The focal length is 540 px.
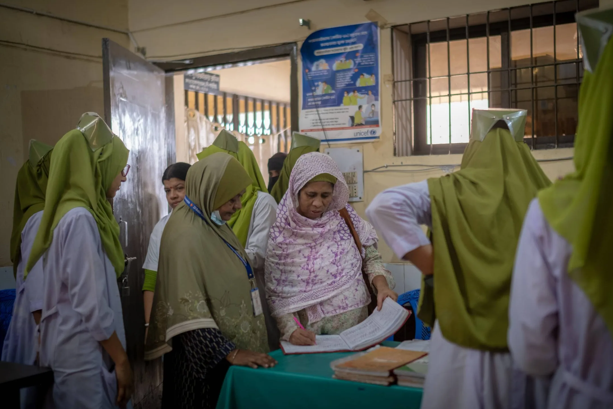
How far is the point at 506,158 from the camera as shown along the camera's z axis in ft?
5.02

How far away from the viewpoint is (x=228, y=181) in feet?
7.37

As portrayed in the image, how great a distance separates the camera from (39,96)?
3995 mm

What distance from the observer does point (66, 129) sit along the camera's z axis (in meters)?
4.12

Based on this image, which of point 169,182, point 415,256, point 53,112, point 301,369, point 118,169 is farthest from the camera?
point 53,112

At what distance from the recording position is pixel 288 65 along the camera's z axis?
23.3 feet

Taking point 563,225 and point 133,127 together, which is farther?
point 133,127

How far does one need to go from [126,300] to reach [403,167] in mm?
1949

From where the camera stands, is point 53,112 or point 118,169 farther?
point 53,112

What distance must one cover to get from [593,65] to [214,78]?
3.90 meters

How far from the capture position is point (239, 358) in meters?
1.95

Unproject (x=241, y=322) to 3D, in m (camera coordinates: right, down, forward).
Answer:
(-0.25, 0.46, 2.13)

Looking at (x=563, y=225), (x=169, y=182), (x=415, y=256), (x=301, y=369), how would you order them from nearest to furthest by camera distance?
(x=563, y=225) → (x=415, y=256) → (x=301, y=369) → (x=169, y=182)

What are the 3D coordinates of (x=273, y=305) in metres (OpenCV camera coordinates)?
(-0.15, 0.45, 2.45)

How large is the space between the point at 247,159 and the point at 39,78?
1707mm

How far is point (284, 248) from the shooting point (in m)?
2.54

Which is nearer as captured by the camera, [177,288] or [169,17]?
[177,288]

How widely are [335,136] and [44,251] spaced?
212 cm

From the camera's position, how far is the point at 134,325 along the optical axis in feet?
11.6

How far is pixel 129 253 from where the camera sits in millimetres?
3696

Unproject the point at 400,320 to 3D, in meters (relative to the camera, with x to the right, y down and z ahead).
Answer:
(0.37, 0.45, 2.11)

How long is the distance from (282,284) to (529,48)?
2.14 meters

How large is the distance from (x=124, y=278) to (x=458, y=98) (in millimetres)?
2382
